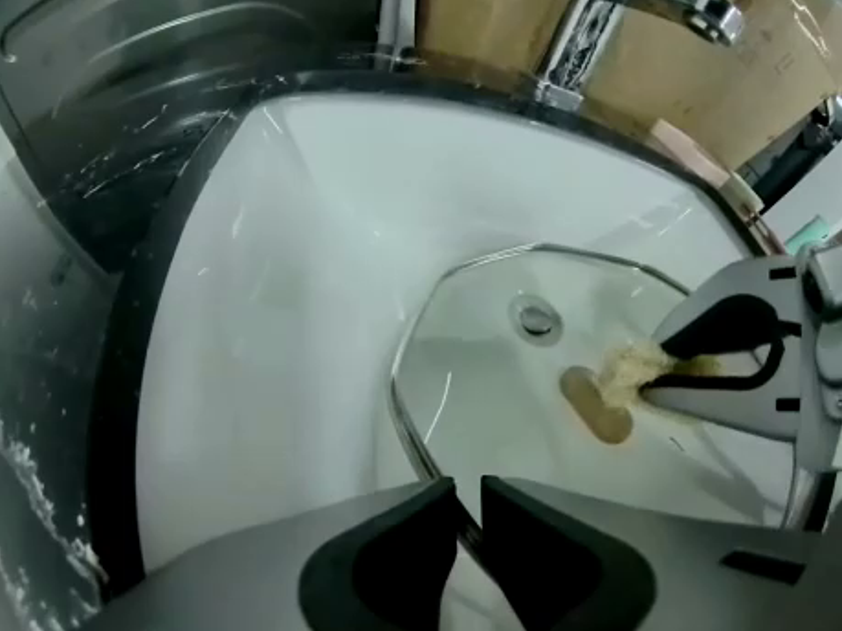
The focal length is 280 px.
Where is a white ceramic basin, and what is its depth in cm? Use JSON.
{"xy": [334, 210], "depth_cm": 18.1}
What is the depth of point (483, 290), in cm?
25.8
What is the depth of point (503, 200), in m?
0.224
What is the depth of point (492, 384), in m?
0.203
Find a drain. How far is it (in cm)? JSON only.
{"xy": [538, 320], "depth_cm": 27.1}
